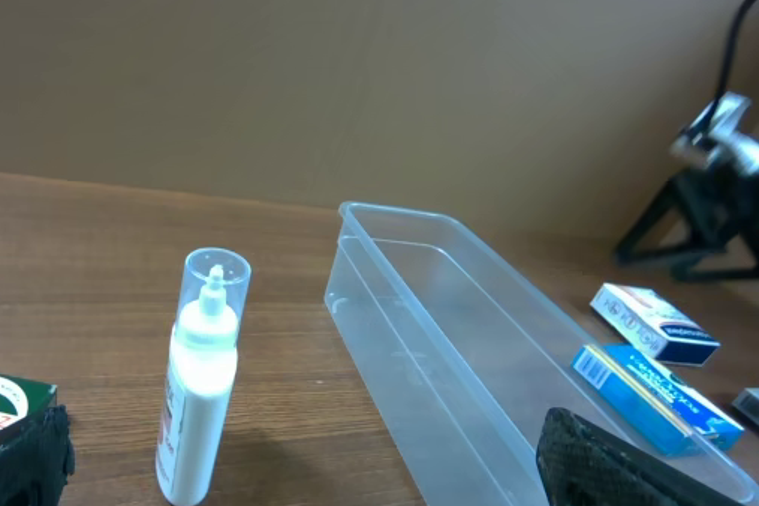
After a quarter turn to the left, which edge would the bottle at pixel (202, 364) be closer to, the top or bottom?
bottom

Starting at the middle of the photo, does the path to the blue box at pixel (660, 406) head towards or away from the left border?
away from

